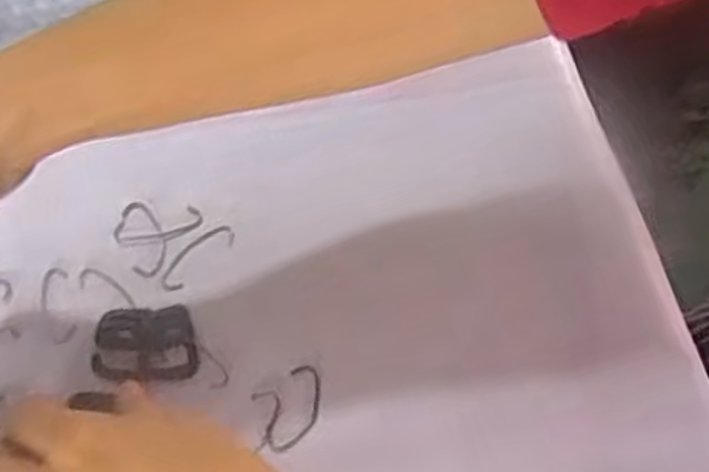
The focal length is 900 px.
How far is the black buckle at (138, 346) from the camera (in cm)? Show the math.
Opposite edges: (91, 353), (200, 353)
Actual size ≈ 4.7 cm
Apparent size = 200 - 91 = 109 px
Depth = focal length × actual size / apparent size = 900 × 4.7 / 109 = 38.8 cm
